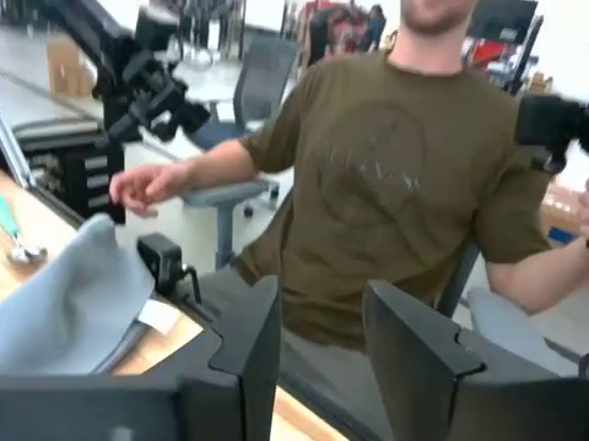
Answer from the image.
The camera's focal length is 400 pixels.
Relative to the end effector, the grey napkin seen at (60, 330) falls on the left.
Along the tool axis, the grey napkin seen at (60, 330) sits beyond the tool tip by 191 mm.
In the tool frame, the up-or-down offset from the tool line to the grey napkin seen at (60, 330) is 146 mm down.
